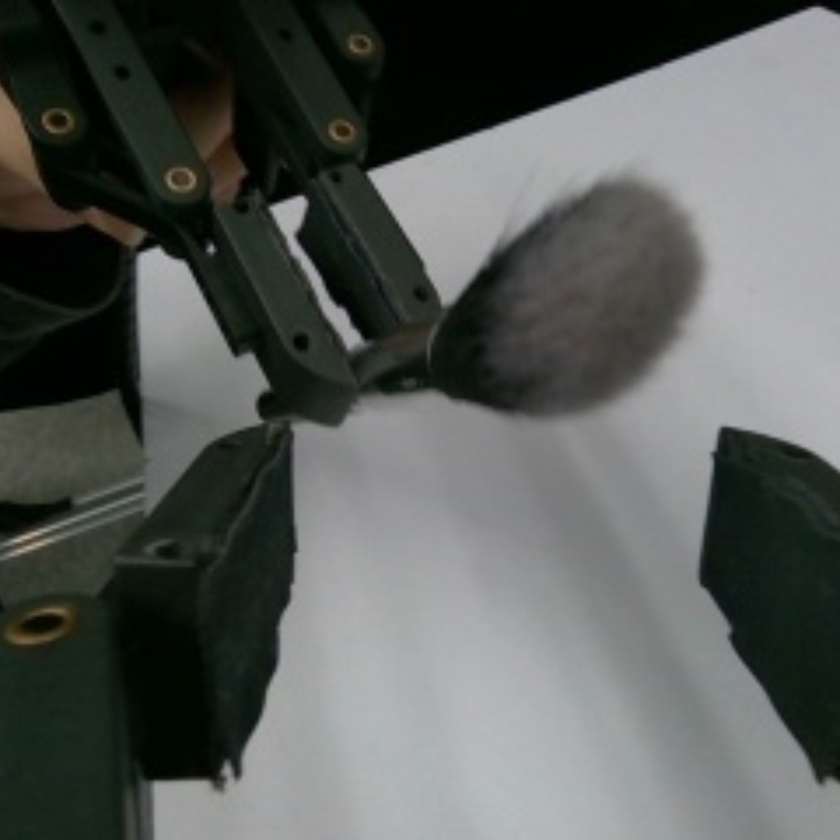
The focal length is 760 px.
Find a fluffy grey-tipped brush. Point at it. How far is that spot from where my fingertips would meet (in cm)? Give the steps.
Where the fingertips would meet: pixel (486, 464), depth ≈ 11.2 cm
Fluffy grey-tipped brush: pixel (558, 327), depth ≈ 8.0 cm
Forward = object depth - fingertip depth = 8.0 - 11.2 = -3.2 cm
Right of the fingertips ≈ 0.5 cm
Down from the fingertips ≈ -1.6 cm
Distance = sqrt(forward^2 + right^2 + down^2) = sqrt((-3.2)^2 + 0.5^2 + (-1.6)^2) = 3.6 cm
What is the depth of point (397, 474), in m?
0.322
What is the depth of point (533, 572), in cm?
27.2
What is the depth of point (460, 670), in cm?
25.3
